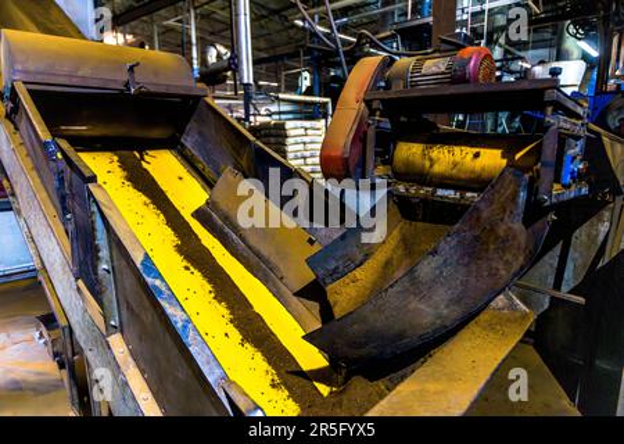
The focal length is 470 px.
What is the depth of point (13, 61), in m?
2.082
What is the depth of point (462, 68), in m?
1.643
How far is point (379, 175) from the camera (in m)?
1.898
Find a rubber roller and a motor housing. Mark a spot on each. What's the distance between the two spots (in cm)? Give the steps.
Rubber roller: at (455, 164), depth ≈ 165.7 cm
Motor housing: at (444, 70), depth ≈ 171.4 cm
Offset across the image ≈ 35.5 cm
Depth offset = 171.4 - 165.7 = 5.7 cm
Straight-line distance = sqrt(offset across the image^2 + depth offset^2) = sqrt(35.5^2 + 5.7^2) = 36.0 cm
